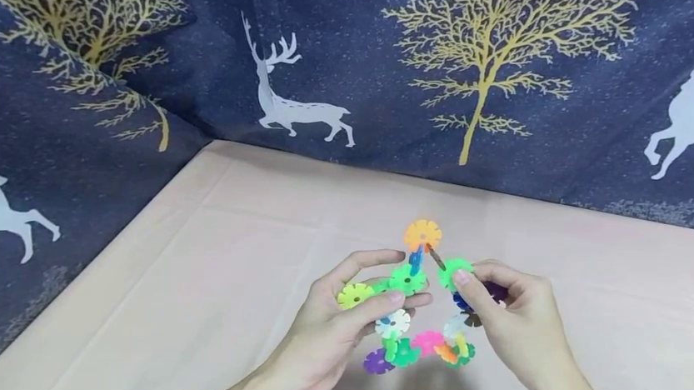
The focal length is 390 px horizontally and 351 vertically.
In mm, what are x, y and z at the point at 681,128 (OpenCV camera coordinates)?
(475, -105, 503)

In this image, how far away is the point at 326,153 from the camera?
2.394 feet

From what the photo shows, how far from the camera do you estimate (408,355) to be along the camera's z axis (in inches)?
13.95

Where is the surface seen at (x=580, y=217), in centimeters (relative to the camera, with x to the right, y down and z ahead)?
(40.5, 4.4, 63.8)

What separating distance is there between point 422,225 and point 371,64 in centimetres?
28.1

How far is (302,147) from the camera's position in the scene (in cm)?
73.8

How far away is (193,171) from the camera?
29.01 inches

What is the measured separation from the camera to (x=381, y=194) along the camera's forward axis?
699 millimetres

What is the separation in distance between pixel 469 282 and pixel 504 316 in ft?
0.134

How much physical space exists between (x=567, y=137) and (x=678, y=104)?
151mm

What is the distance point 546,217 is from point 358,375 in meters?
0.418

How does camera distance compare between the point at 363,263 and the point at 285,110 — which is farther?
the point at 285,110

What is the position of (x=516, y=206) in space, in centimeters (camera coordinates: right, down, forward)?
(30.2, 2.2, 66.9)

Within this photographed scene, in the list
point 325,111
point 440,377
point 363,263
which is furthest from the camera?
point 325,111

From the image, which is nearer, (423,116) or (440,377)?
(440,377)

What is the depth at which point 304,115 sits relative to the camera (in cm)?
60.8

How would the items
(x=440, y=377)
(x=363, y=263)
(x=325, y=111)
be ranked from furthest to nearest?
(x=325, y=111) > (x=440, y=377) > (x=363, y=263)

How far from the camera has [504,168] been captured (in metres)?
0.615

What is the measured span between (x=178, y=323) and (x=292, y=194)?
0.271 metres

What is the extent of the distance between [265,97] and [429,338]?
17.32 inches

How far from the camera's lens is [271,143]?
2.494ft

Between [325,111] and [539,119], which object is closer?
[539,119]

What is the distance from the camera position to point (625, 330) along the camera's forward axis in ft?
1.622
